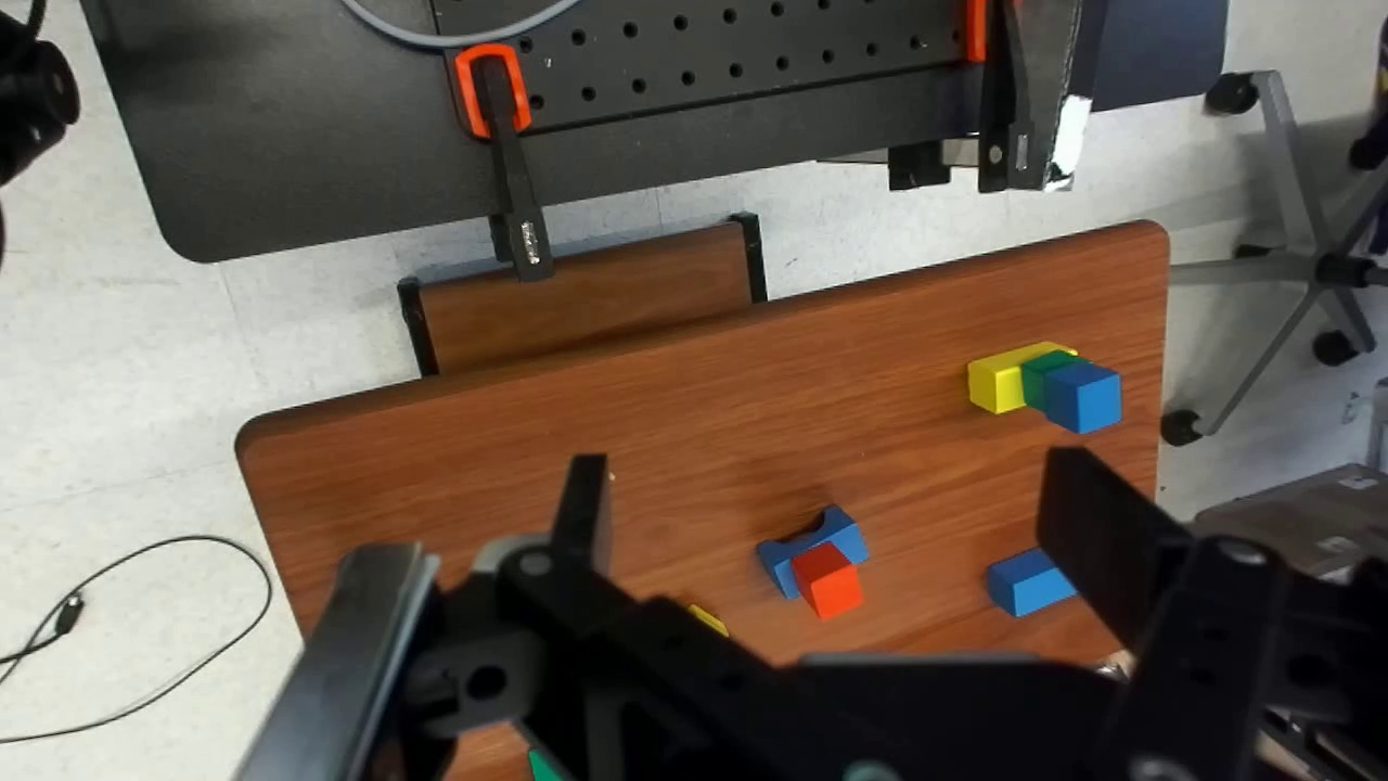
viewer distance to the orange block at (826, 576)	479 millimeters
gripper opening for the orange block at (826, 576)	35 millimeters
